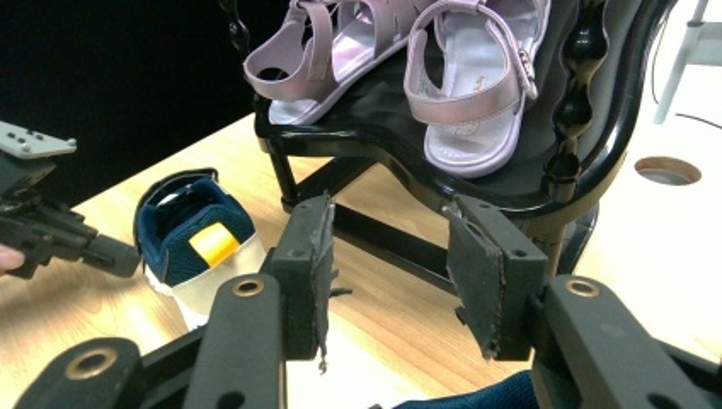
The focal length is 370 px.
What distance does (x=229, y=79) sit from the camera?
1129 millimetres

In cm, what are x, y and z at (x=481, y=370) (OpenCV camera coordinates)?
(7.6, 10.3, 22.8)

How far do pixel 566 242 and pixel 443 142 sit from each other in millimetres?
139

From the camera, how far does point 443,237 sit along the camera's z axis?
32.1cm

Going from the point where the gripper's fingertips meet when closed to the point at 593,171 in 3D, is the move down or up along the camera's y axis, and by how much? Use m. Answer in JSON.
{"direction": "up", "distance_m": 0.025}

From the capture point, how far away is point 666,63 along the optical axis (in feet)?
4.485

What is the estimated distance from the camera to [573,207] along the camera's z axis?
18.1 cm

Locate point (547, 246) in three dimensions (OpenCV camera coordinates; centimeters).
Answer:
(10.3, 2.2, 20.1)

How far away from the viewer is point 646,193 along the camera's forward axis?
0.324 metres

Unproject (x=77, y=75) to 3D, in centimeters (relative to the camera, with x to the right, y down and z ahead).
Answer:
(-65.7, -30.1, 85.4)

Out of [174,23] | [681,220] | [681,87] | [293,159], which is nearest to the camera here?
[681,220]

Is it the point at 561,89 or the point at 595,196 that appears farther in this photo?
the point at 561,89

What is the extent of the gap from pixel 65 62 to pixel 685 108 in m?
2.076

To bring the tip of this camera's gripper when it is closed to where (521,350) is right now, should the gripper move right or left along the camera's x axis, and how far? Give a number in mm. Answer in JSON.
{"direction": "right", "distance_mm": 25}

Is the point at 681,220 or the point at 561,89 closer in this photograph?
the point at 561,89

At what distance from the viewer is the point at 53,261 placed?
1.268 ft

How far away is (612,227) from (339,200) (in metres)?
0.245

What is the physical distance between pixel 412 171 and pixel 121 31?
0.993 meters

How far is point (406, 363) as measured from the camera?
0.784ft

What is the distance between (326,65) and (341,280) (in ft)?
0.545

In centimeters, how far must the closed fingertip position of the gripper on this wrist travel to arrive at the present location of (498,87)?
10.2

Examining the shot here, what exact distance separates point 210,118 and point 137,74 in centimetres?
21.8

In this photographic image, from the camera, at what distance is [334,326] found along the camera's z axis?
10.62 inches

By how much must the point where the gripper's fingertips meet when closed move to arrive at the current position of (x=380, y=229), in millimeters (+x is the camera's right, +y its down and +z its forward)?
(10, 13, 213)

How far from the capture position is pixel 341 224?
1.117 ft

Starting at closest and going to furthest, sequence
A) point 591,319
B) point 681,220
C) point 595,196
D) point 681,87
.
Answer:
point 591,319 → point 595,196 → point 681,220 → point 681,87
